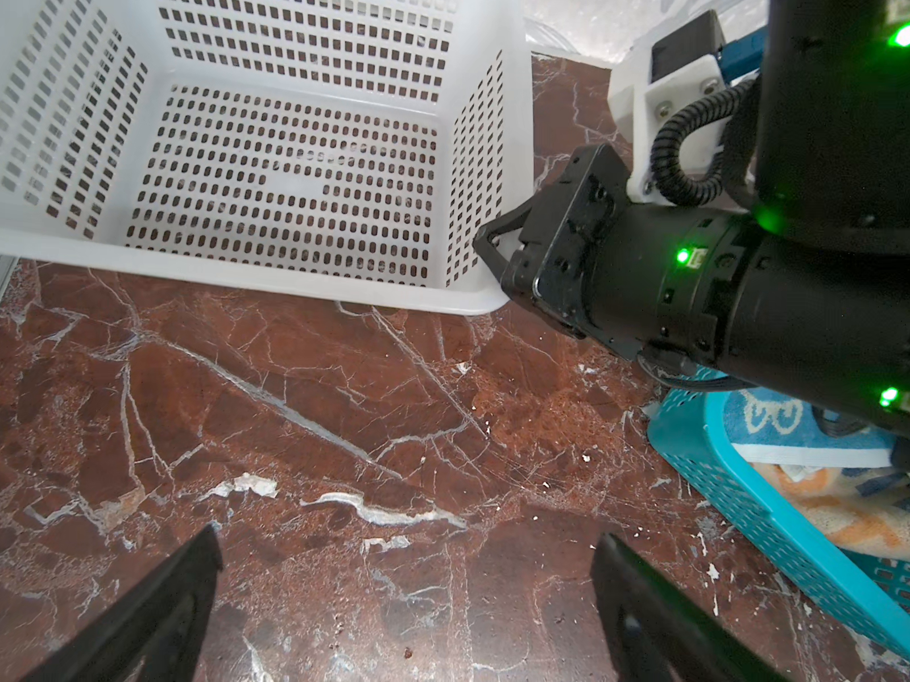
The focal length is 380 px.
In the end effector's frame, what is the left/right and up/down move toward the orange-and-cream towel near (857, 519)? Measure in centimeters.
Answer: right: 35.6 cm / down: 16.3 cm
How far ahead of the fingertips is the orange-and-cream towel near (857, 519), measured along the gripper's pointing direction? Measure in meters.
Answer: about 0.142 m
